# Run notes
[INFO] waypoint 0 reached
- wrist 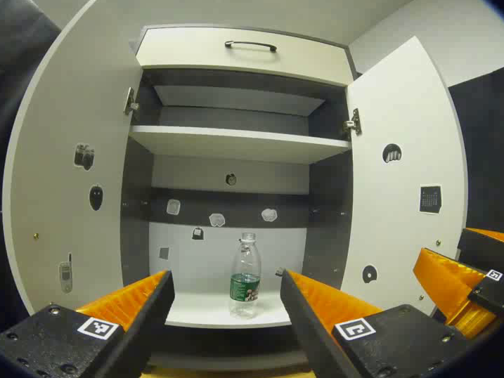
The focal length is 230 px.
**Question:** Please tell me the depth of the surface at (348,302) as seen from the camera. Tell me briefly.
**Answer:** About 0.100 meters from the camera.

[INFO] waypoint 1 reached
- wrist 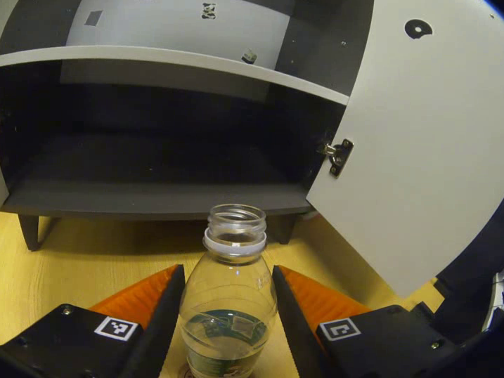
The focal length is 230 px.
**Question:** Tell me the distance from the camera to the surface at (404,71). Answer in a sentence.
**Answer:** I'd say 0.188 meters.

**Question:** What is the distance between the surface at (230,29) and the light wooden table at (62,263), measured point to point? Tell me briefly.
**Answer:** Somewhere around 0.577 meters.

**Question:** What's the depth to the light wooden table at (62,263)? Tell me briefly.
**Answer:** About 0.223 meters from the camera.

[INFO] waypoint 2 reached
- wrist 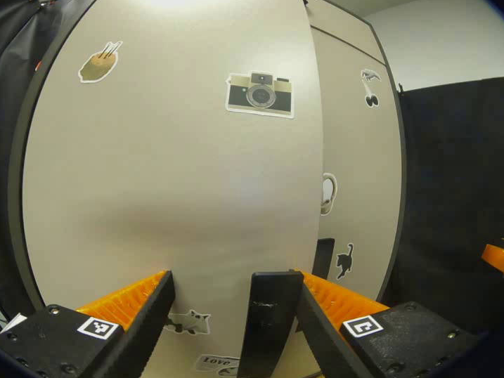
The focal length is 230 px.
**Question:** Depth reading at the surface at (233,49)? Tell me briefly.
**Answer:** Roughly 0.135 meters from the viewpoint.

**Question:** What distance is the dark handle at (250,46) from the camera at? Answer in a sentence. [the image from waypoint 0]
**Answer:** It's about 0.389 meters away.

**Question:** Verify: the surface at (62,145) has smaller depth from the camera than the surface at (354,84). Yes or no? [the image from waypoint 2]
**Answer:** Yes.

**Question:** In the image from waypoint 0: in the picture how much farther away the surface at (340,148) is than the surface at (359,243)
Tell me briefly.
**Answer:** Estimated 0.065 meters.

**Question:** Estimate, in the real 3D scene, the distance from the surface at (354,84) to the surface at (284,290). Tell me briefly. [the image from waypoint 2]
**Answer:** 0.296 meters

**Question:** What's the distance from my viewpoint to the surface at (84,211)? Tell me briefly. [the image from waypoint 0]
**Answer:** Estimated at 0.234 meters.

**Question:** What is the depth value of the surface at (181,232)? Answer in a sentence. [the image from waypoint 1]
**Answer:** Its depth is about 0.361 meters.

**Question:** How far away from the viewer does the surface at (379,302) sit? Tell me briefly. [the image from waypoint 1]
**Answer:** Roughly 0.322 meters.

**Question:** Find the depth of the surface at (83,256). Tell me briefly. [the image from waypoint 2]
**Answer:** Around 0.109 meters.

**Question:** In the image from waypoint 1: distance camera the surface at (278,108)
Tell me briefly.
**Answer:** Close to 0.421 meters.

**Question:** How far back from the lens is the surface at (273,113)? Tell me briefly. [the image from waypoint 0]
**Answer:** Maybe 0.663 meters.

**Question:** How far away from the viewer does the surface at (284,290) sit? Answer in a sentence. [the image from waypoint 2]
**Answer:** Its depth is about 0.119 meters.

